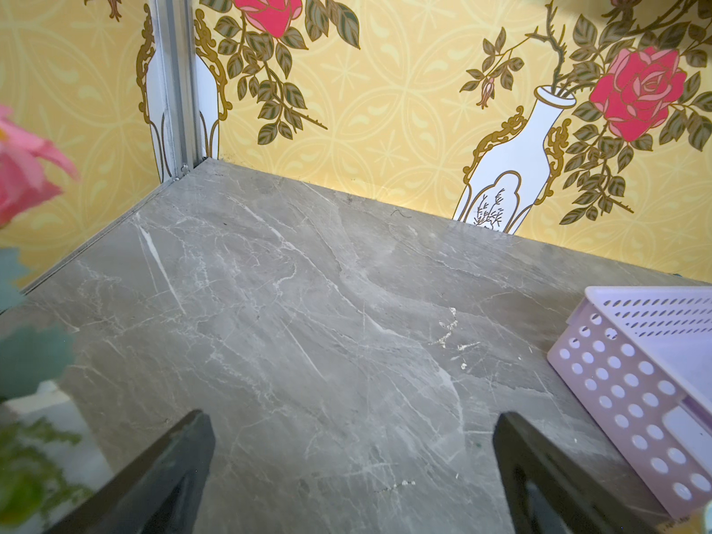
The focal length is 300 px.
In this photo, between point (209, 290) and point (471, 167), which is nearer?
point (209, 290)

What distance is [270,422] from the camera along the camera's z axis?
20.2 centimetres

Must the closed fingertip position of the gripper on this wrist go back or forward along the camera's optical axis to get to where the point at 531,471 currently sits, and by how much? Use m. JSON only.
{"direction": "back", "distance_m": 0.017}

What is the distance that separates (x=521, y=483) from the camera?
0.277ft

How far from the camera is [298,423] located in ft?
0.68

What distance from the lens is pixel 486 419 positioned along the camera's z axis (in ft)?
0.80

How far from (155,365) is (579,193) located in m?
0.64

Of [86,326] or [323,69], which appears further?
[323,69]

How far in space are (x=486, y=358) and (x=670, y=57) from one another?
48.0 centimetres

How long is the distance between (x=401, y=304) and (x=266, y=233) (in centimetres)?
17.9

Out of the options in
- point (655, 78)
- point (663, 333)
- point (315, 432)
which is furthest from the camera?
point (655, 78)

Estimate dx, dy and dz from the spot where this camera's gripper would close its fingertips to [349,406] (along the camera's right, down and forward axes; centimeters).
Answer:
(-0.3, 4.9, 12.8)

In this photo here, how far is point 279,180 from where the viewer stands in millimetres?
473

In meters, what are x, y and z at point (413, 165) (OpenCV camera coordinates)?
(0.096, -0.160, 0.499)

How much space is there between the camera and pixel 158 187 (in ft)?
1.46

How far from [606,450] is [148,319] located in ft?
1.26

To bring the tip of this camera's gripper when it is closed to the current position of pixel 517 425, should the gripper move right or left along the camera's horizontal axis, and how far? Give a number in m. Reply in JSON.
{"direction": "right", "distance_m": 0.048}

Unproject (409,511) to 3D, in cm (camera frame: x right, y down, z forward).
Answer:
(3.2, 13.8, 18.5)

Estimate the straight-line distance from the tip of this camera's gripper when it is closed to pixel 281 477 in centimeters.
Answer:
11.8

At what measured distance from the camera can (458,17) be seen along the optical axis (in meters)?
0.39

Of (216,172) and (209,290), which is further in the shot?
(216,172)

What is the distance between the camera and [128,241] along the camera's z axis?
295mm

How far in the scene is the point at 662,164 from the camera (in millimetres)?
490

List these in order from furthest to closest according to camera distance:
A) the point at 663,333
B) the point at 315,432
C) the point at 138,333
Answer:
1. the point at 663,333
2. the point at 138,333
3. the point at 315,432

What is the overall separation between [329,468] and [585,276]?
478mm

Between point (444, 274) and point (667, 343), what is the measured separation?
0.932 feet

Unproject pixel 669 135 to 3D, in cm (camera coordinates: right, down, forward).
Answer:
(48.3, -19.1, 46.6)
